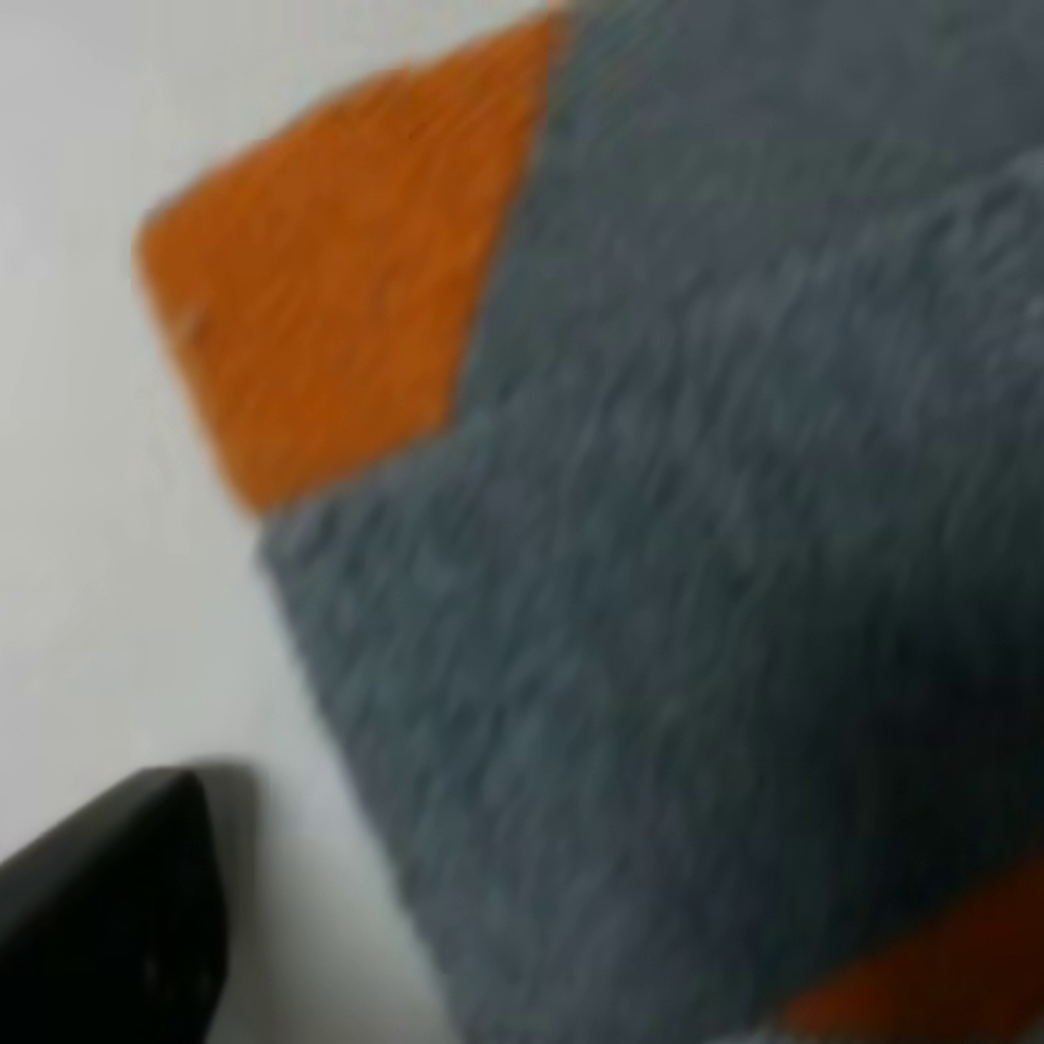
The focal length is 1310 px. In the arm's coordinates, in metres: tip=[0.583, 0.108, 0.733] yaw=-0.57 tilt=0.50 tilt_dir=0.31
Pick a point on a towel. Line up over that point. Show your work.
Towel: at (862, 566)
Going straight down, the gripper lands at: (736, 851)
Gap right in the picture: about 0.007 m
Gap up in the picture: about 0.027 m
Picture right, in the arm's axes = (cos(yaw), sin(yaw)) = (cos(-0.57), sin(-0.57)) = (0.842, -0.540)
Picture up, in the arm's axes = (-sin(yaw), cos(yaw)) = (0.540, 0.842)
Move = gap right * picture right + gap up * picture up = 0.007 * (0.842, -0.540) + 0.027 * (0.540, 0.842) = (0.020, 0.019) m
Goal = tip + move = (0.583, 0.108) + (0.020, 0.019) = (0.603, 0.127) m
Length of the move = sqrt(0.020^2 + 0.019^2) = 0.028 m
Already lined up (within 0.02 m)? 0.028 >= 0.02, so no
